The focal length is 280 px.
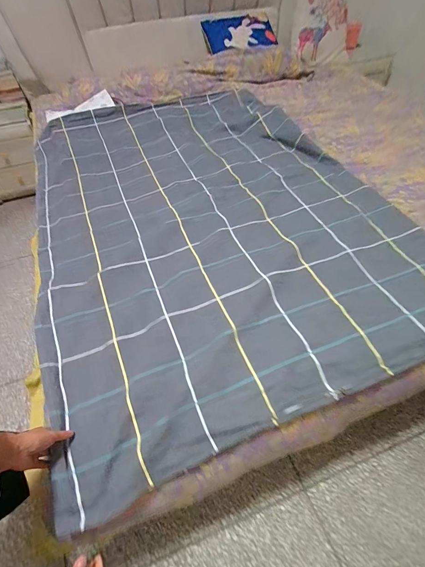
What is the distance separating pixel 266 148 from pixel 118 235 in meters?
0.71

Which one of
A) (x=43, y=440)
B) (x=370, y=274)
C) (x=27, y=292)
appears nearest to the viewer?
(x=43, y=440)

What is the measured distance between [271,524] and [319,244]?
90.2 centimetres

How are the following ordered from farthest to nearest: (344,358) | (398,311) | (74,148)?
1. (74,148)
2. (398,311)
3. (344,358)

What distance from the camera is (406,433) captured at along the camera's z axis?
0.96 m

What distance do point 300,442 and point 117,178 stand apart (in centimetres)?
112.2

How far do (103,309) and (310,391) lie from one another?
21.10 inches

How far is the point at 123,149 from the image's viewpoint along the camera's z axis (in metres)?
1.29

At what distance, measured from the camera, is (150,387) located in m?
0.57

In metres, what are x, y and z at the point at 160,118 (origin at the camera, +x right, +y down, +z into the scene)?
(-0.230, -0.724, 1.365)

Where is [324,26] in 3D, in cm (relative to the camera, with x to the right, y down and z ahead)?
(70.6, -157.6, 195.9)

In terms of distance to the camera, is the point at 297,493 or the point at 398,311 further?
the point at 297,493

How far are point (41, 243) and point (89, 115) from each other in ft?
2.45

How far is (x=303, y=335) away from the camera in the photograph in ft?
2.06

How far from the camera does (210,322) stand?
65.7cm

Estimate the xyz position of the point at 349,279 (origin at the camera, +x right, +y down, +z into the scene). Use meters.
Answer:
(0.365, -0.003, 0.735)

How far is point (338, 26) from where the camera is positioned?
6.478 ft

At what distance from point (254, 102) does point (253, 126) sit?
171 millimetres

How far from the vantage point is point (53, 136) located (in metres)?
1.30

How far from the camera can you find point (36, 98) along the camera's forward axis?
1.72 meters

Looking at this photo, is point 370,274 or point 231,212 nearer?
point 370,274

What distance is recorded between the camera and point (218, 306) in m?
0.69

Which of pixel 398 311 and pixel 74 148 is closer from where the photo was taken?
pixel 398 311
